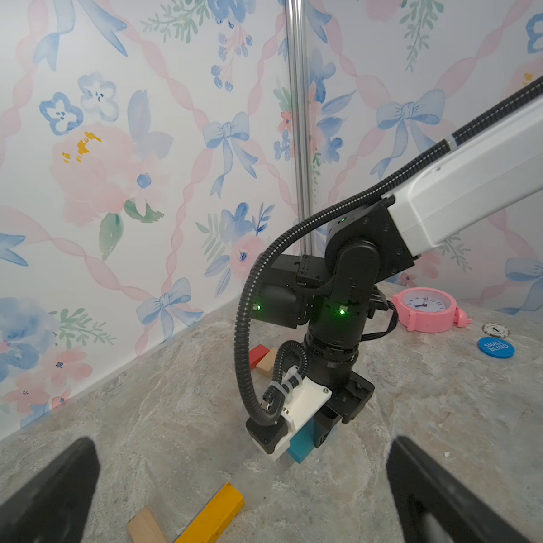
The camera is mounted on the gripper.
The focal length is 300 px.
Question: Project the fingertip-to-orange-yellow block at (x=225, y=506) vector onto the approach axis: how long is it? A rough figure will do. Write numbers in words.
Answer: fifteen centimetres

Question: How much should the claw move across and up or down to aim at the orange-yellow block at (x=225, y=506)? A rough figure will do. Write numbers in words.
Answer: two centimetres left, thirty-one centimetres down

